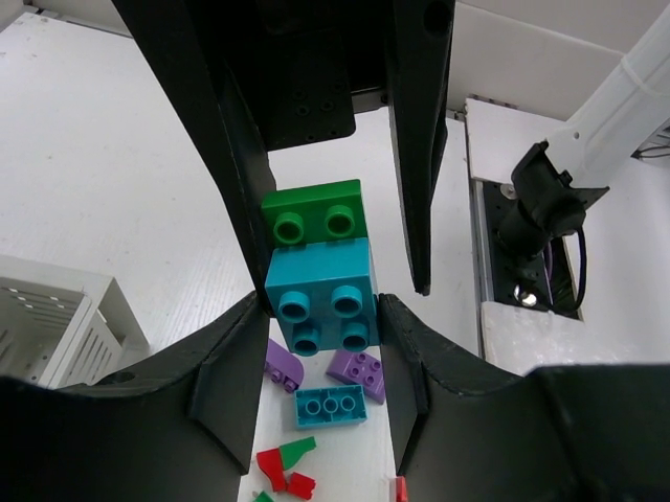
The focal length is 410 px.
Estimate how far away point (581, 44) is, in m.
0.624
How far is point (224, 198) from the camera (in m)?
0.123
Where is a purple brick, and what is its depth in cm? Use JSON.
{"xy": [359, 368], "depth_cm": 39.4}
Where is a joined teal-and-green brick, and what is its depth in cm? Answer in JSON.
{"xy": [319, 213], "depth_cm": 12.7}
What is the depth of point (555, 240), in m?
0.562
